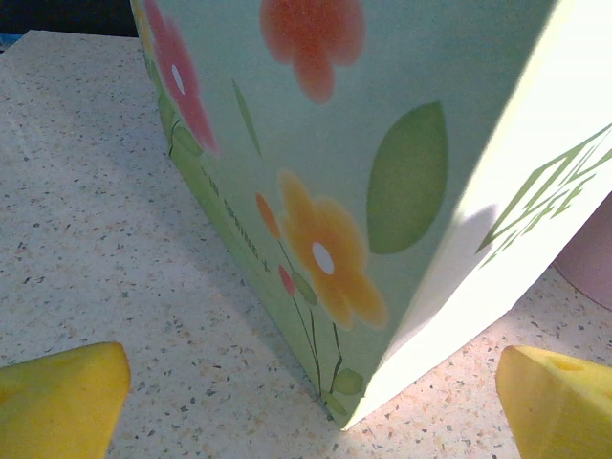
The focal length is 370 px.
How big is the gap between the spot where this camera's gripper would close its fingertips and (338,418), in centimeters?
7.4

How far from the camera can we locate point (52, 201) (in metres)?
0.229

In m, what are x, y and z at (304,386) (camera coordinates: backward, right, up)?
(-0.168, -0.001, -0.071)

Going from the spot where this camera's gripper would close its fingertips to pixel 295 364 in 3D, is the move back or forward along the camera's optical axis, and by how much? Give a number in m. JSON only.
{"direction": "forward", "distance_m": 0.081}

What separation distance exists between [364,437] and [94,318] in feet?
0.453

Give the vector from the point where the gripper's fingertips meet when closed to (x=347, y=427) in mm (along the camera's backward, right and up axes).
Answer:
(-59, 16, -48)

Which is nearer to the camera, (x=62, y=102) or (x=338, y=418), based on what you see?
(x=338, y=418)

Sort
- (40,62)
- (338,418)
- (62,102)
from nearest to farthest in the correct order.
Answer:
(338,418) < (62,102) < (40,62)

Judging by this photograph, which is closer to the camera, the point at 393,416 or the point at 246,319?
the point at 393,416

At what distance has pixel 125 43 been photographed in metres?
0.379

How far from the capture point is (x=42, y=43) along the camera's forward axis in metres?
0.365

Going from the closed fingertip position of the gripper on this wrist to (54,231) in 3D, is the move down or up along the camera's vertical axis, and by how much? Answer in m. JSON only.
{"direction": "up", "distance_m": 0.033}

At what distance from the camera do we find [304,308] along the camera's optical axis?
0.442 feet

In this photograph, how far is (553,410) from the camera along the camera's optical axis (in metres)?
0.073

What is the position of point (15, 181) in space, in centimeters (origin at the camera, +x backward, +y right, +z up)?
(-23.8, -18.8, 3.1)

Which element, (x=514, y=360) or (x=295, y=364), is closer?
(x=514, y=360)

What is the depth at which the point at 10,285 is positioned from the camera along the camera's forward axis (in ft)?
0.621

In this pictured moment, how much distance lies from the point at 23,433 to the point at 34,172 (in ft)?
0.777

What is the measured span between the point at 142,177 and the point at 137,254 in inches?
2.60

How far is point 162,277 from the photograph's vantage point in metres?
0.199

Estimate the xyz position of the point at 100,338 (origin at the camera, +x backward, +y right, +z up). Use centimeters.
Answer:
(-17.5, -9.7, -5.2)

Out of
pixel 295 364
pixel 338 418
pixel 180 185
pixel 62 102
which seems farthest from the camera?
pixel 62 102

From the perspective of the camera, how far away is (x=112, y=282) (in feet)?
0.640

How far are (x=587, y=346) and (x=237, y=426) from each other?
0.180 metres

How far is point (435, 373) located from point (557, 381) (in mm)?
112

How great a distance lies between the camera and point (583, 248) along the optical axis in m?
0.206

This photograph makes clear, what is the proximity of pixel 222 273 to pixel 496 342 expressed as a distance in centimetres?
14.8
